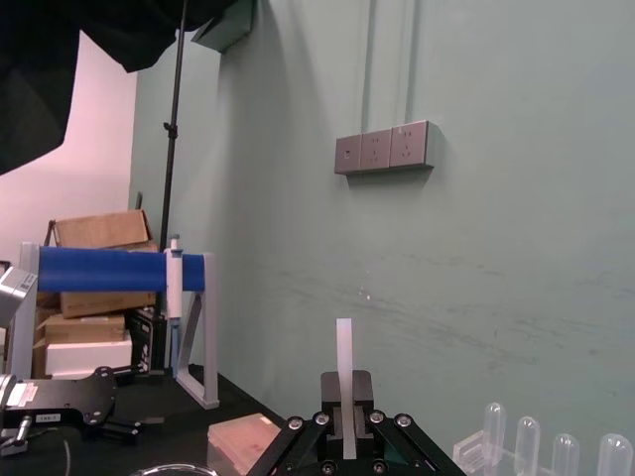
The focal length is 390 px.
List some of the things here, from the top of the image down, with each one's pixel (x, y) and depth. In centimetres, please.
1. black cloth: [39, 39], 110.7 cm
2. cardboard box: [128, 230], 173.5 cm
3. cardboard box: [57, 329], 159.1 cm
4. white box: [67, 358], 154.4 cm
5. clear test tube: [494, 414], 26.8 cm
6. clear test tube: [528, 431], 25.1 cm
7. clear test tube: [566, 449], 23.0 cm
8. clear test tube rack: [483, 452], 27.6 cm

